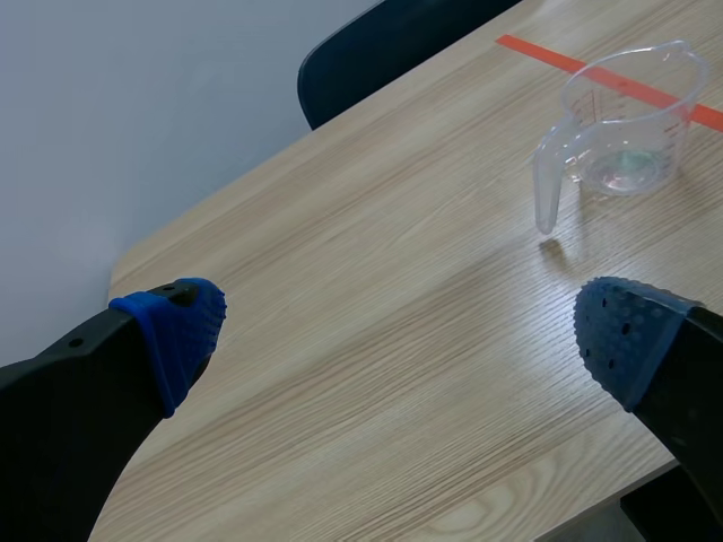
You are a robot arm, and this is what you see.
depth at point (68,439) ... 6.9cm
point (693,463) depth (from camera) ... 7.6cm
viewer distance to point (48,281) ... 58.7cm
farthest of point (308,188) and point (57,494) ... point (308,188)
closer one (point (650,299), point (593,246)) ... point (650,299)
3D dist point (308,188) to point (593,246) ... 35.2cm
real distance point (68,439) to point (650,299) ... 10.2cm
